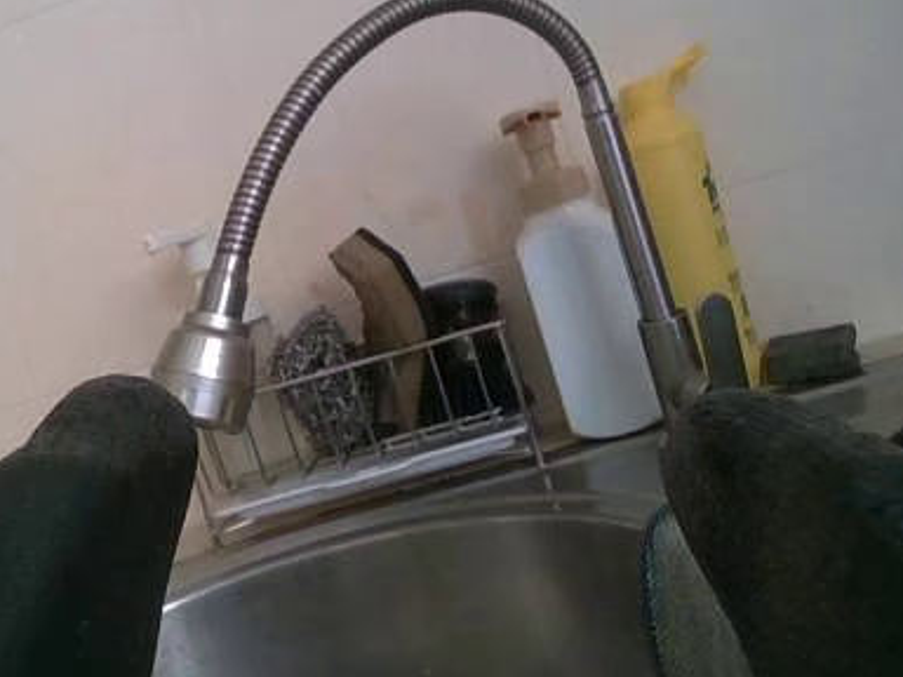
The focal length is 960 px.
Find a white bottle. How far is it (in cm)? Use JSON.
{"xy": [570, 255], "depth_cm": 51.9}
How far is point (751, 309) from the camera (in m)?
0.569
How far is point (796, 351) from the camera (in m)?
0.535
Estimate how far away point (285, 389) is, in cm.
54.8
